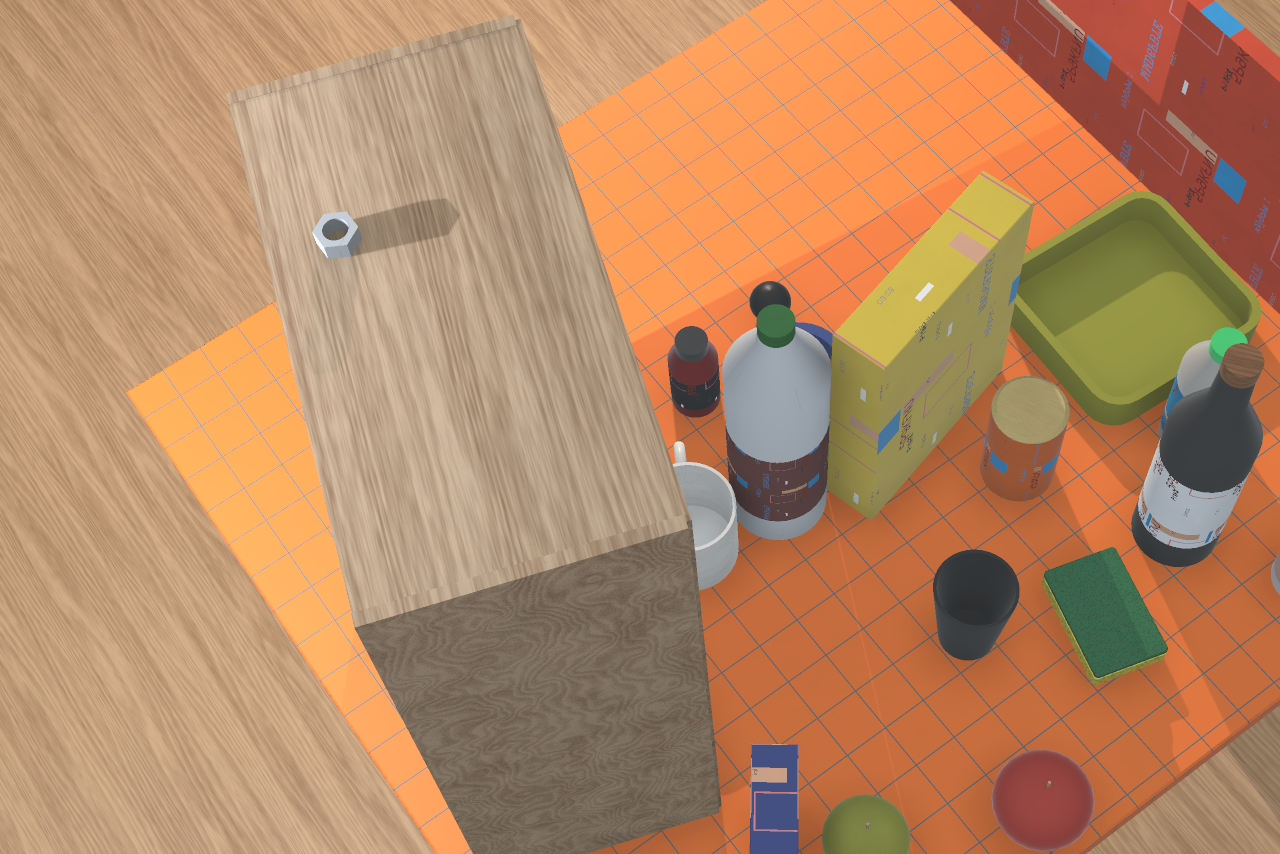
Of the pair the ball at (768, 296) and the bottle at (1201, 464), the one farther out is the ball.
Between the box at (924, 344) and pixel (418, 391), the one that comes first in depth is pixel (418, 391).
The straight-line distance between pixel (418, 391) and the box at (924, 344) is 0.52 m.
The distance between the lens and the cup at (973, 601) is 1.70 m.
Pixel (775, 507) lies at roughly 1.70 m from the camera.
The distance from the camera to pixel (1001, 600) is 1.66 m.
